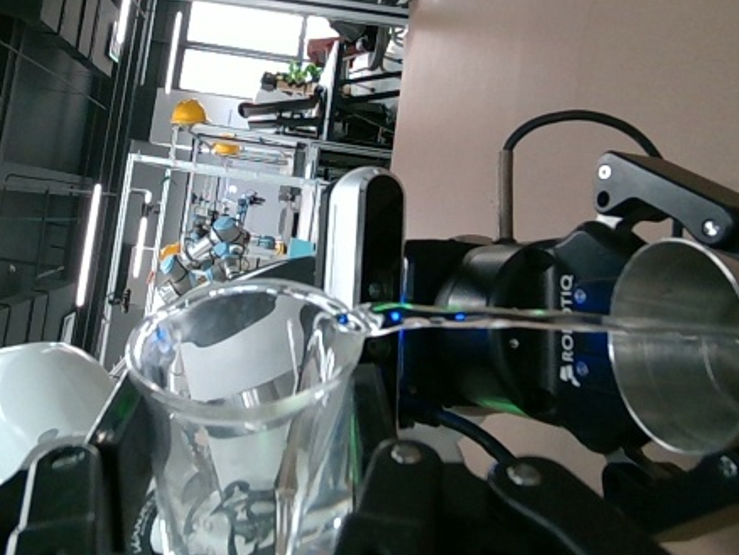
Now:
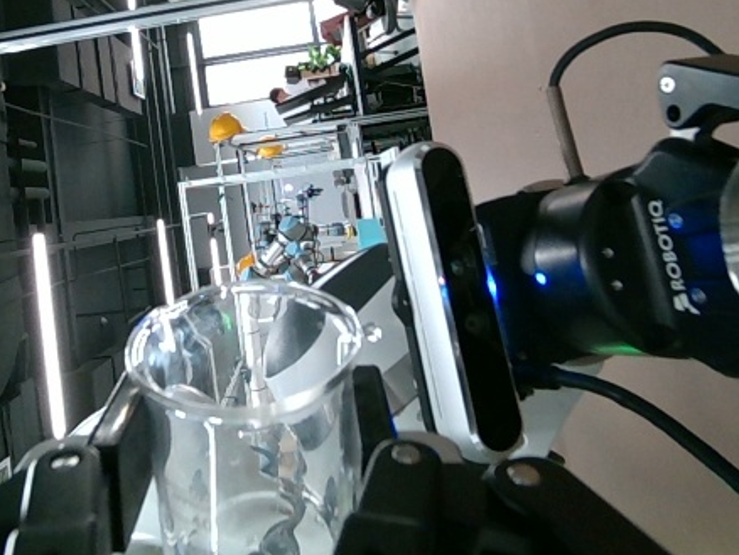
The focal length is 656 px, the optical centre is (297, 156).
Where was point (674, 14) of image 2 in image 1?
[648, 126]
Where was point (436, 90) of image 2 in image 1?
[405, 135]
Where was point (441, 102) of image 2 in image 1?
[407, 147]
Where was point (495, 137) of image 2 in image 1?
[449, 196]
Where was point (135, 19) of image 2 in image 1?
out of view
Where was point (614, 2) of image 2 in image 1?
[598, 102]
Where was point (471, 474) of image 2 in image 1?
on the gripper
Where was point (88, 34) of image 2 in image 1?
out of view
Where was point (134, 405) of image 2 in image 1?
on the gripper
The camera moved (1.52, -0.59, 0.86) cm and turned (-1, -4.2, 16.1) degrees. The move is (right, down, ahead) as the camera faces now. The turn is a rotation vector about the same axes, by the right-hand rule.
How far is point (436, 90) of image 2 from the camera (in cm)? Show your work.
In image 1: (405, 135)
Lens distortion: small
Without the rotation = (405, 135) rotated by (1, 4.2, -16.1) degrees = (443, 87)
Disparity in x = 443 - 436 = 7 px, too small to triangulate
Estimated depth ≈ 141.6 cm
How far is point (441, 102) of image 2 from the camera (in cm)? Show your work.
In image 1: (407, 147)
Lens distortion: small
Without the rotation = (407, 147) rotated by (1, 4.2, -16.1) degrees = (448, 98)
Disparity in x = 448 - 441 = 7 px, too small to triangulate
Estimated depth ≈ 136.8 cm
